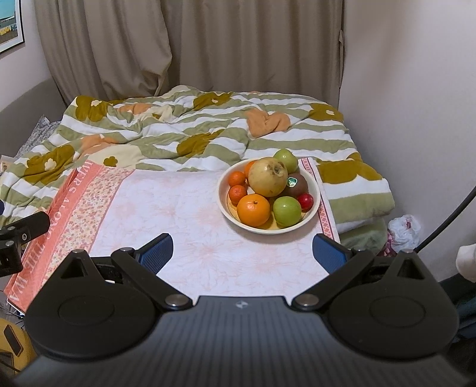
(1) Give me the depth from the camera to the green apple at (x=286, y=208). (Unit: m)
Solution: 0.368 m.
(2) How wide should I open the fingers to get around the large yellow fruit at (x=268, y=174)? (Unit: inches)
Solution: 2.7 in.
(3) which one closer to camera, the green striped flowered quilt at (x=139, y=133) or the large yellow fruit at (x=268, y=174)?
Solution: The large yellow fruit.
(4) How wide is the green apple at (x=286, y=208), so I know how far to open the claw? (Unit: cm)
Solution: 4.8 cm.
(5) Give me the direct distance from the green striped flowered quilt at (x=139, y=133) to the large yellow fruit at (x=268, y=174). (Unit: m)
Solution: 0.879 m.
